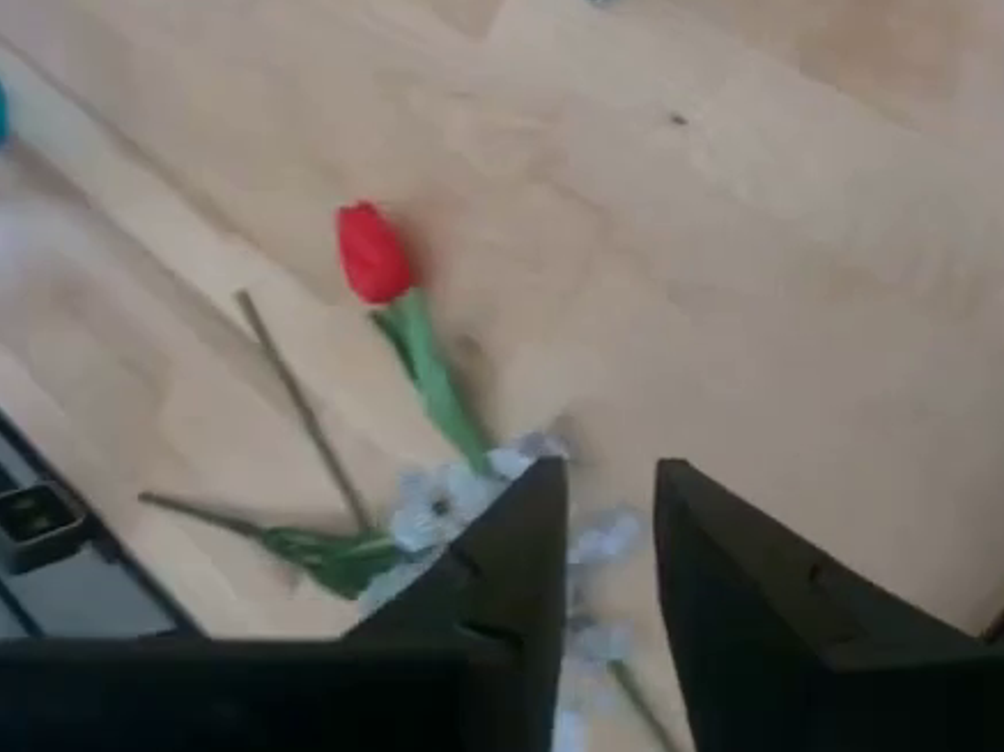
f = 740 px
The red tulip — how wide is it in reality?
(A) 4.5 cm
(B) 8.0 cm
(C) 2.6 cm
(C) 2.6 cm
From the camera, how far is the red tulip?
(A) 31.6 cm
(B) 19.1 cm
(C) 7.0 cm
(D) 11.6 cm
(A) 31.6 cm
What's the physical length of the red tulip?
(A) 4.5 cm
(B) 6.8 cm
(A) 4.5 cm
